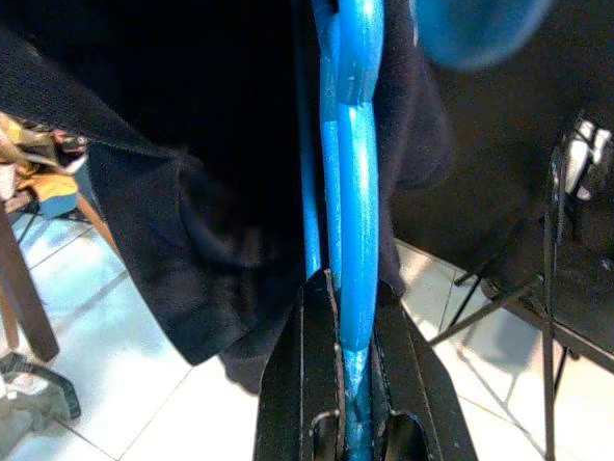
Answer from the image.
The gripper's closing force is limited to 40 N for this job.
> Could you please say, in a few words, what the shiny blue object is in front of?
The dark fabric
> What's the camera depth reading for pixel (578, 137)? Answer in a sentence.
The estimated depth of pixel (578, 137) from the camera is 81.2 cm.
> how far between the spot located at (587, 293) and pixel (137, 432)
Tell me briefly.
Straight-line distance, the spot located at (587, 293) to pixel (137, 432): 103.1 cm.
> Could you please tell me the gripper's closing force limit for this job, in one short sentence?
The closing force limit is 40 N.
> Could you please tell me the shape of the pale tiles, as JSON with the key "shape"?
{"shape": "square"}
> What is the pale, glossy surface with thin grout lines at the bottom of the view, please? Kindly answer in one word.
Floor
